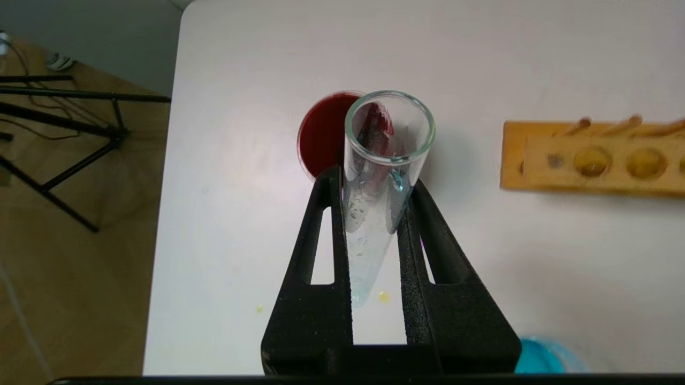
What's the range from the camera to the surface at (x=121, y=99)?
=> 117.2 centimetres, roughly.
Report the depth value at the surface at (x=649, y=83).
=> Depth: 30.7 centimetres.
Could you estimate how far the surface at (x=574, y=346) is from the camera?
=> The surface at (x=574, y=346) sits about 30.6 centimetres away.
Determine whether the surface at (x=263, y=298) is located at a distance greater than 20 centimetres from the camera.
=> yep
